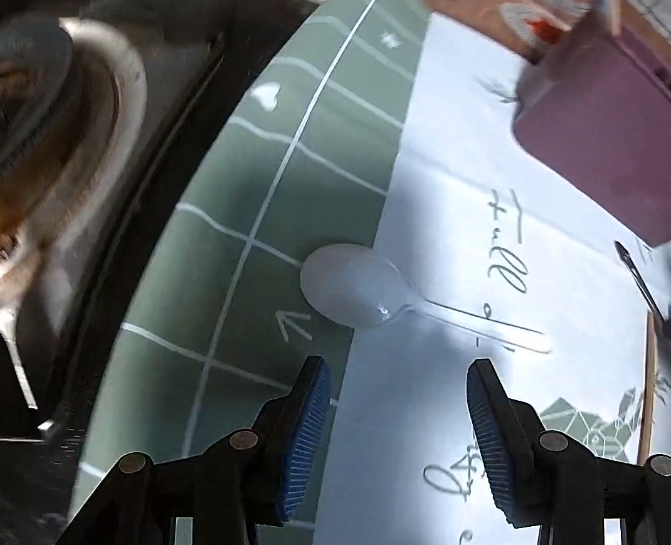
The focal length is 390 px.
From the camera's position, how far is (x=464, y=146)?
0.207 m

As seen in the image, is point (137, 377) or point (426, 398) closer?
point (137, 377)

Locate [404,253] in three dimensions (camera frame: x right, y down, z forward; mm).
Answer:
(31, -9, 168)

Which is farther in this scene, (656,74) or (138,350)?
(656,74)

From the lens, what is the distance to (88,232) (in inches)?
4.77

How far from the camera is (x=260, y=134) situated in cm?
15.5

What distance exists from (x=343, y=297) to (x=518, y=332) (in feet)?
0.305

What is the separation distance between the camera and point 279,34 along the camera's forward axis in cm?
19.3

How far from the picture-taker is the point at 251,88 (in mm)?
163

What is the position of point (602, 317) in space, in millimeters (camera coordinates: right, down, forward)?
(163, 29, 195)

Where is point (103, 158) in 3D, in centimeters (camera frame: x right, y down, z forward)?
(-9.9, -4.6, 13.5)

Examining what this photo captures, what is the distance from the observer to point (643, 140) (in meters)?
0.174

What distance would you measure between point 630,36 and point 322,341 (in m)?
0.287

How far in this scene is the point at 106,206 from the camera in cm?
12.7

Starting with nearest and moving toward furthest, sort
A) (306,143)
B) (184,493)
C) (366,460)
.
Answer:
(184,493) < (366,460) < (306,143)

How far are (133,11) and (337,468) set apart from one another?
8.24 inches

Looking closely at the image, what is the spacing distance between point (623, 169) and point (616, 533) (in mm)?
238

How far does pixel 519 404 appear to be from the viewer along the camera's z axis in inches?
3.36

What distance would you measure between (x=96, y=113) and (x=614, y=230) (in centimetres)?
33.8

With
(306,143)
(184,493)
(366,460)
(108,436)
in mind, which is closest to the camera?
(184,493)

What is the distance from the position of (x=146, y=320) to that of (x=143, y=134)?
80 mm

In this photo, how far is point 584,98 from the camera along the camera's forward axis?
17.6 cm
